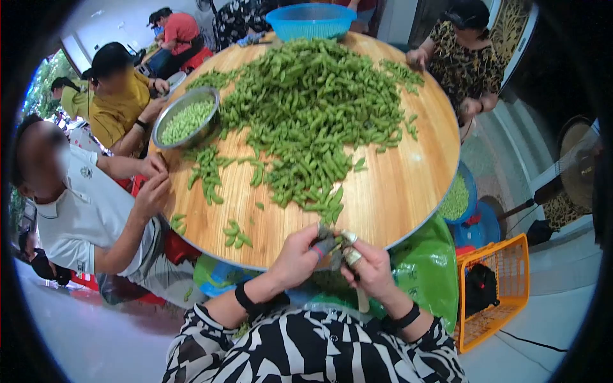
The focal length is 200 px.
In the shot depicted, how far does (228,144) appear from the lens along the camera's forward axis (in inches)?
19.39

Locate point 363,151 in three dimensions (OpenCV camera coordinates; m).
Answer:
(0.136, -0.120, 0.463)

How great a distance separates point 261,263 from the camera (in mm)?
378

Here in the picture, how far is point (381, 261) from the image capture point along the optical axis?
283 mm

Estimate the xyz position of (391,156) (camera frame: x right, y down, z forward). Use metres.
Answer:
(0.209, -0.108, 0.452)

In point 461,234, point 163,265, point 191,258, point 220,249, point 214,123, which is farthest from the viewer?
point 461,234

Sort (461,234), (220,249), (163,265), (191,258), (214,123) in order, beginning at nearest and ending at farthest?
(220,249)
(214,123)
(163,265)
(191,258)
(461,234)

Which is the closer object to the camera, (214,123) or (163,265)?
(214,123)

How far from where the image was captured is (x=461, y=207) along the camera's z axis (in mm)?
759

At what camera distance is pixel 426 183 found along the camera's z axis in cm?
42.0

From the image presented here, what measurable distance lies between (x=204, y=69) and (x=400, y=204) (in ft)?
3.224

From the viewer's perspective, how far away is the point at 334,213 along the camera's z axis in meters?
0.404

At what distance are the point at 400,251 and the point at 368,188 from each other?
0.242 metres

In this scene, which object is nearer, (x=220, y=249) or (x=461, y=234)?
(x=220, y=249)

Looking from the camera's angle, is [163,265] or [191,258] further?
[191,258]

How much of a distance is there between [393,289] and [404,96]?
0.583 m

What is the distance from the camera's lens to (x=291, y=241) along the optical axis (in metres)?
0.294

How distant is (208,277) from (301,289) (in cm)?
27.7

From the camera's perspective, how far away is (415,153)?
45.1cm

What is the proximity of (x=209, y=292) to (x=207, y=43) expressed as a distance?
2.318 meters

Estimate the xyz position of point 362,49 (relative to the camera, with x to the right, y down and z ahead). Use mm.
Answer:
(236, -655, 642)

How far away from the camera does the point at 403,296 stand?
27.4 centimetres

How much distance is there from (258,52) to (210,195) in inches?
27.02
